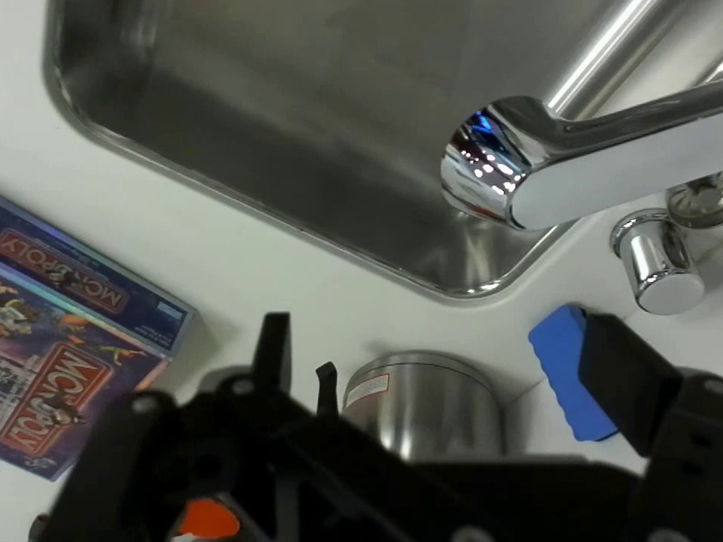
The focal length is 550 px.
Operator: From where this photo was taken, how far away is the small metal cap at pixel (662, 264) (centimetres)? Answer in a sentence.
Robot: The camera is separated from the small metal cap at pixel (662, 264) by 37.8 centimetres.
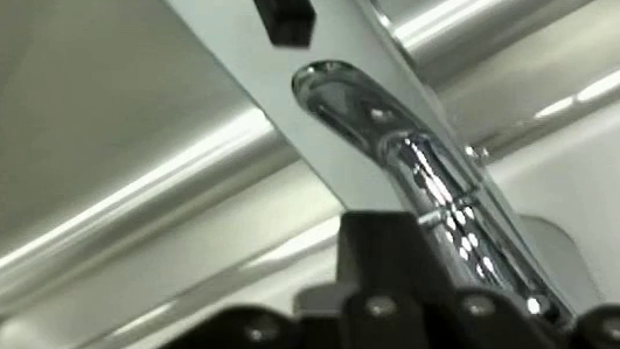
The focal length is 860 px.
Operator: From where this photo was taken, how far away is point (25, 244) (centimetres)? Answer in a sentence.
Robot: The camera is separated from point (25, 244) by 51.1 centimetres.
